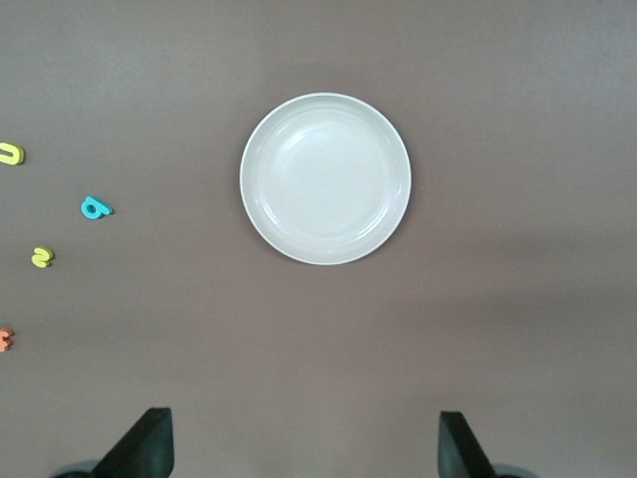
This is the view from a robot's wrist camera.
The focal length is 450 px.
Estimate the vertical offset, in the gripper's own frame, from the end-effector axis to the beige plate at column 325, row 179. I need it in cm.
10.8 cm up.

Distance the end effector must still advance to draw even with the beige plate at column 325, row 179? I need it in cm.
39.6 cm forward.

